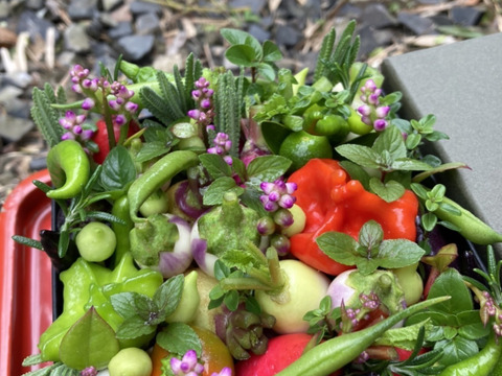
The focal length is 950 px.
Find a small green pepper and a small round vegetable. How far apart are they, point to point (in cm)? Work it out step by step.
Small green pepper: pixel (96, 296), depth ≈ 37.9 cm
Small round vegetable: pixel (294, 297), depth ≈ 36.3 cm
Offset in the image plane ≈ 7.8 cm
Depth offset = 37.9 - 36.3 = 1.6 cm
Distance = sqrt(offset in the image plane^2 + depth offset^2) = sqrt(7.8^2 + 1.6^2) = 8.0 cm
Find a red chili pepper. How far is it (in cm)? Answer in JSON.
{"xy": [343, 211], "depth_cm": 37.7}
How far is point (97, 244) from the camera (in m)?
0.38
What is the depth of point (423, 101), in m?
0.44
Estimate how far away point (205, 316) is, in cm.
37.8
